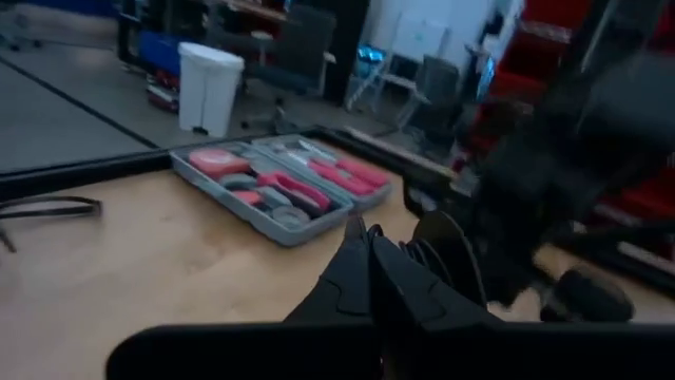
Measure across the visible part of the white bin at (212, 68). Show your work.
Real size ≈ 38.4 cm
Edge pixels: (180, 84), (233, 97)
Apparent size = √((233 − 180)² + (97 − 84)²) = 55 px
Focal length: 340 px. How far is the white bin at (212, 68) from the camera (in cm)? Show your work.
Distance from the camera = focal length × real size ÷ apparent size = 340 × 38.4 ÷ 55 = 237.4 cm
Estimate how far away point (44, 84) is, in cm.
263.9
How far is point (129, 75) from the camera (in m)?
3.50
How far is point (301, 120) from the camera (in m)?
3.28
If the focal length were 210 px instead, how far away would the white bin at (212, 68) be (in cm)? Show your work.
Distance from the camera = focal length × real size ÷ apparent size = 210 × 38.4 ÷ 55 = 146.6 cm
